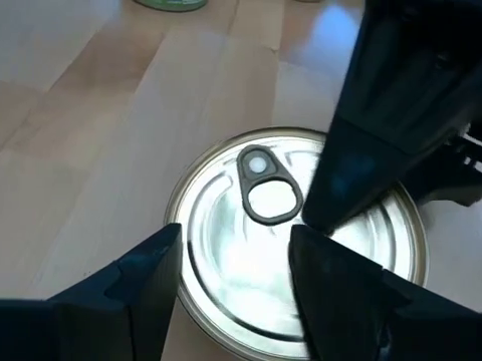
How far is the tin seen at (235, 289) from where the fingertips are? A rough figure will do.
approximately 2 centimeters
